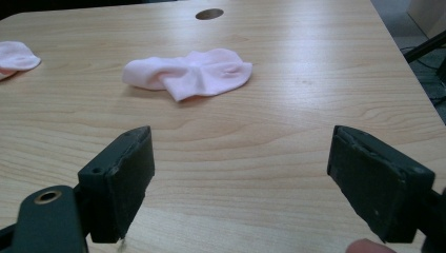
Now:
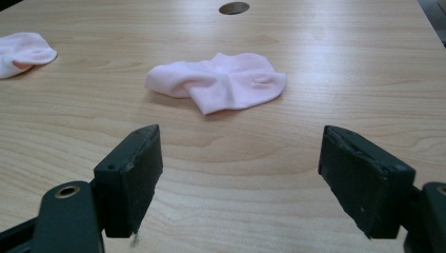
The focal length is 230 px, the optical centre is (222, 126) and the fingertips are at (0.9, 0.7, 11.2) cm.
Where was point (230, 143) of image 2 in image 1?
[201, 124]
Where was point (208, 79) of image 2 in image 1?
[180, 70]
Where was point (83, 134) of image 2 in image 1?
[64, 126]
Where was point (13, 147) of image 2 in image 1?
out of view
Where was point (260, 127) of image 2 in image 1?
[228, 109]
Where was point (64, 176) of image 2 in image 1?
[44, 163]
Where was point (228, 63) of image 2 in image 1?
[201, 58]
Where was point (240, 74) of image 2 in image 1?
[211, 66]
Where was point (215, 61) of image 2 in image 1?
[189, 58]
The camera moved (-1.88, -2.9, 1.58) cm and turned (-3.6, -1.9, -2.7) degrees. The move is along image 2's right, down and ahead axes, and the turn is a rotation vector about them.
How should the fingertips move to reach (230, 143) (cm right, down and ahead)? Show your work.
Match in image 1: (201, 124)
Lens distortion: small
Without the rotation = (201, 124) rotated by (3.6, 1.9, 2.7) degrees = (209, 109)
Shift in y = 109 - 143 = -34 px
Pixels from centre = 109 - 126 = -17 px
Depth = (focal length × move down - pixels from centre × move ahead) / shift = (230 × (-2.9) - (-17) × 1.58) / (-34) = (-667 - (-26.86)) / (-34) = -640.14 / (-34) = 18.8 cm
Right of the camera = (x - centre x) × depth / focal length = (230 - 222) × 18.8 / 230 = 0.7 cm
Down from the camera = (y - centre y) × depth / focal length = (143 - 126) × 18.8 / 230 = 1.4 cm
Offset = (right, down, depth) - fingertips = (0.7, 1.4, 18.8) - (0.9, 0.7, 11.2) = (-0.2, 0.7, 7.6) cm
Would closing now pinch that exact spot? no
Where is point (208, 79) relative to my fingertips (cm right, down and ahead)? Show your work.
Match in image 1: (180, 70)
Lens distortion: small
Without the rotation = (180, 70) rotated by (3.6, 1.9, 2.7) degrees = (190, 53)
Shift in y = 53 - 79 = -26 px
Pixels from centre = 53 - 126 = -73 px
Depth = (focal length × move down - pixels from centre × move ahead) / shift = (230 × (-2.9) - (-73) × 1.58) / (-26) = (-667 - (-115.34)) / (-26) = -551.66 / (-26) = 21.2 cm
Right of the camera = (x - centre x) × depth / focal length = (208 - 222) × 21.2 / 230 = -1.3 cm
Down from the camera = (y - centre y) × depth / focal length = (79 - 126) × 21.2 / 230 = -4.3 cm
Offset = (right, down, depth) - fingertips = (-1.3, -4.3, 21.2) - (0.9, 0.7, 11.2) = (-2.2, -5.0, 10.0) cm
Would closing now pinch that exact spot? no
